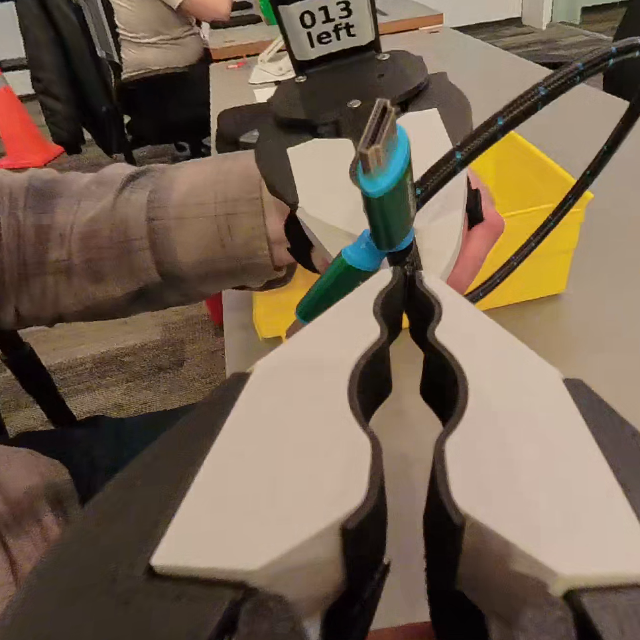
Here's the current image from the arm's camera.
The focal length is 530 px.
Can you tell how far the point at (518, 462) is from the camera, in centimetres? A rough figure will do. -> 7 centimetres
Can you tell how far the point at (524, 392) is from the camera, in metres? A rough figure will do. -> 0.09 metres
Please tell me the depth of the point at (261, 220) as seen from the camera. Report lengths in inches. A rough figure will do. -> 14 inches
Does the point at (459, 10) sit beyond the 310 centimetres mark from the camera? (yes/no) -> yes
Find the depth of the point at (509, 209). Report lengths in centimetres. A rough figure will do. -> 57 centimetres
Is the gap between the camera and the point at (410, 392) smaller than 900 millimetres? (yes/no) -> yes
